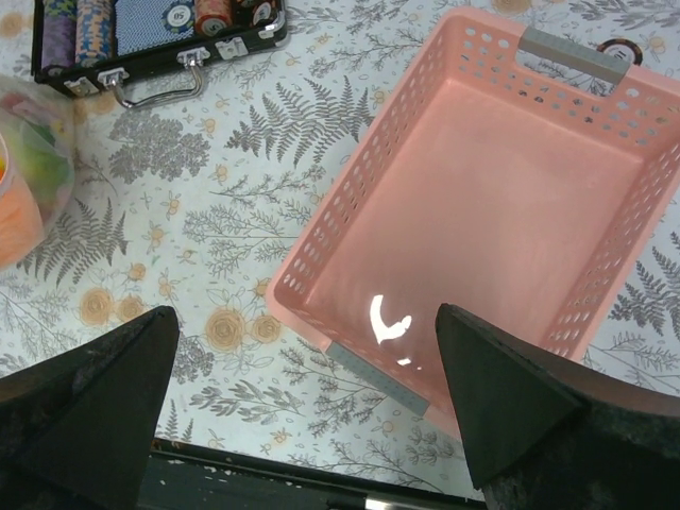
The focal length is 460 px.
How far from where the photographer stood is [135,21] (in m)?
0.501

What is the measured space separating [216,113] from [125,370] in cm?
43.3

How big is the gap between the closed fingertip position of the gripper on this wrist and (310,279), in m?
0.262

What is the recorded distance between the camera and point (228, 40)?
1.525ft

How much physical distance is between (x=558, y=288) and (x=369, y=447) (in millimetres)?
209

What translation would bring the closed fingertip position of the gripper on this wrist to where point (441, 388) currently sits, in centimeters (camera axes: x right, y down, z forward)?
(9.6, 9.2, 24.3)

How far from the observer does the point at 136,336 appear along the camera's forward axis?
0.368ft

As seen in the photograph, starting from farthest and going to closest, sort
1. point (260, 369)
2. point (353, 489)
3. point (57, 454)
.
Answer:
point (260, 369) > point (353, 489) > point (57, 454)

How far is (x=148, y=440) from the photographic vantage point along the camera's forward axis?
0.120m

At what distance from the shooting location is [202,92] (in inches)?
19.63

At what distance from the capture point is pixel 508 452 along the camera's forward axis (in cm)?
9.9

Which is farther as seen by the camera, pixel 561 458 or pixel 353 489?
pixel 353 489

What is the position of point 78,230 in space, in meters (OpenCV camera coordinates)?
(-0.287, -0.027, 0.483)

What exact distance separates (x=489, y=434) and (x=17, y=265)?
545 millimetres

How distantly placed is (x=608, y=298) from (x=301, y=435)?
0.264 metres

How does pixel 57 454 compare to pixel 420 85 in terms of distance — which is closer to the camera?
pixel 57 454

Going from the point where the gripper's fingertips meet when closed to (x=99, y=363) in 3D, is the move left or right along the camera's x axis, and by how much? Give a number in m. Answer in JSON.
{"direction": "left", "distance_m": 0.040}

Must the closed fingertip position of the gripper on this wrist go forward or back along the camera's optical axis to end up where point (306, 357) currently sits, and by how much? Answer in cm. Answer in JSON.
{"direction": "forward", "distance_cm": 26.8}

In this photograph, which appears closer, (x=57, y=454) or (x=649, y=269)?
(x=57, y=454)

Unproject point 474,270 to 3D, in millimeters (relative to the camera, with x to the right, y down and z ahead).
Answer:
(117, 14, 411)

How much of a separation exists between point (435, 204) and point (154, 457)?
1.152 feet

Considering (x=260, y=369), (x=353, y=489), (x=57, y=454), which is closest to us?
(x=57, y=454)

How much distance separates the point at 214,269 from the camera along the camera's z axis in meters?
0.449

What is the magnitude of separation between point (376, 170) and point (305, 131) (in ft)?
0.329

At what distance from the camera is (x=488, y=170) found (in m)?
0.429

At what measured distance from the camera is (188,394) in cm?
42.4

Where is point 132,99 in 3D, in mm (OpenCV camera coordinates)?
(-238, -178, 510)
